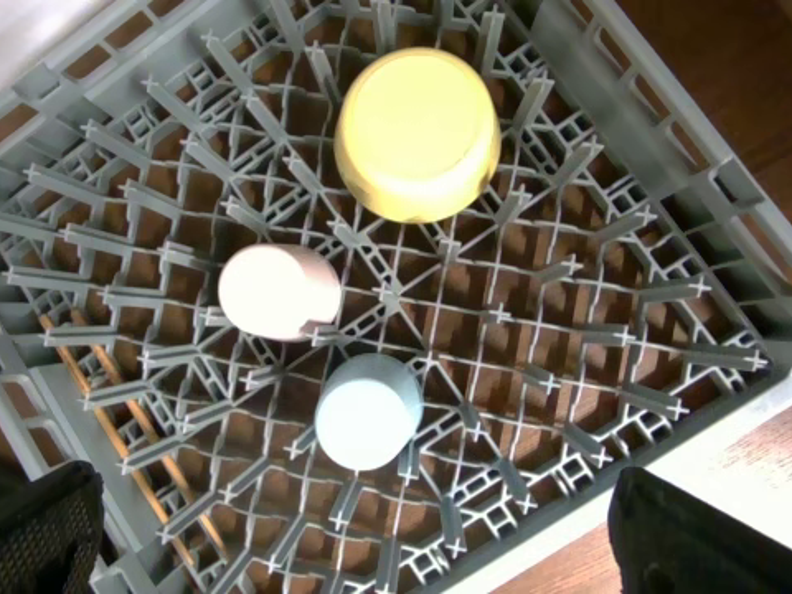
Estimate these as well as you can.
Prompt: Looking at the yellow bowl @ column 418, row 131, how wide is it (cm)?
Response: 10.7 cm or so.

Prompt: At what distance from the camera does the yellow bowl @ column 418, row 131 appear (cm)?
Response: 34.6 cm or so.

